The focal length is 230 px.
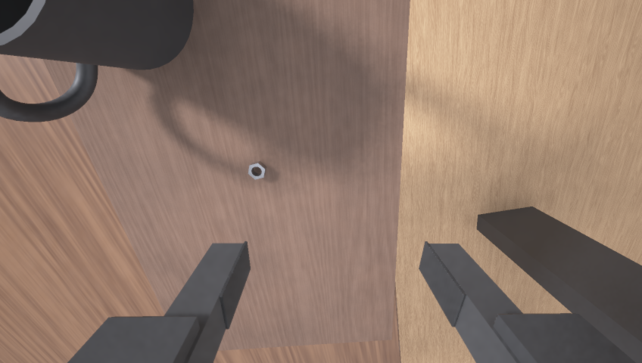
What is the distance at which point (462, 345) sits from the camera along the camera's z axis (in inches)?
65.09

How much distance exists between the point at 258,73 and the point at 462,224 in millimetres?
1421

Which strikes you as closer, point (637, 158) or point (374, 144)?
point (374, 144)

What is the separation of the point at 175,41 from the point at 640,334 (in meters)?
1.203

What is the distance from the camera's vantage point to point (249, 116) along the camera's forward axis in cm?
17.6

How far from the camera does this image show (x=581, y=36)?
3.058 feet

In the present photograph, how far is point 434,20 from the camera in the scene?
0.906m

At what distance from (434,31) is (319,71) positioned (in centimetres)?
103.2

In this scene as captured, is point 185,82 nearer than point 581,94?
Yes

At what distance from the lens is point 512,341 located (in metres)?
0.058

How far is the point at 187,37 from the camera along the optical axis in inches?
6.08

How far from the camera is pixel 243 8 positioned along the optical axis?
150 millimetres

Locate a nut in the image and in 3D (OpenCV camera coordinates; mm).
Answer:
[255, 174], at (-55, -6, 190)

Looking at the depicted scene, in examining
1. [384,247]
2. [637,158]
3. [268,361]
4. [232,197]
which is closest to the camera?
[232,197]

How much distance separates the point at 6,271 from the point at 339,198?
0.346 meters

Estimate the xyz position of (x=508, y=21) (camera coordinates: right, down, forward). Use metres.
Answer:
(0.752, -0.643, 0.910)

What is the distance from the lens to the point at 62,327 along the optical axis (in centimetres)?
26.1

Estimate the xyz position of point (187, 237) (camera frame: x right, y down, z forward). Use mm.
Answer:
(-128, 53, 217)
